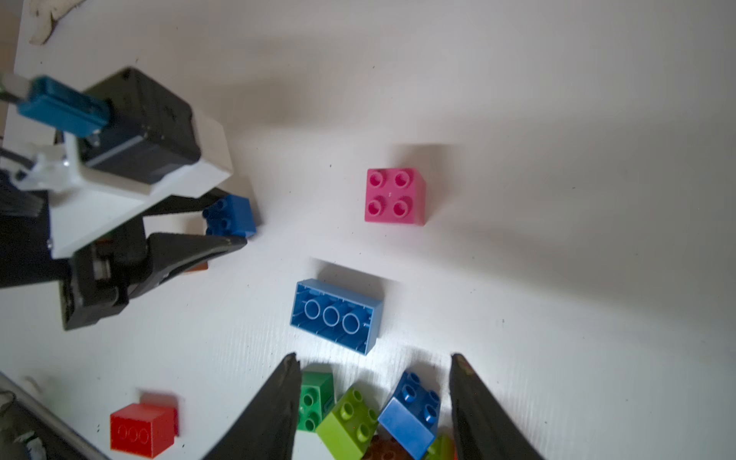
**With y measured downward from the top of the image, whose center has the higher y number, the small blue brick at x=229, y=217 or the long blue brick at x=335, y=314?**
the long blue brick

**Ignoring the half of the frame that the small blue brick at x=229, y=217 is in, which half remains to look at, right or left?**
right

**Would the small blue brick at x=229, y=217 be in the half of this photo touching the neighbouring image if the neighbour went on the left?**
yes

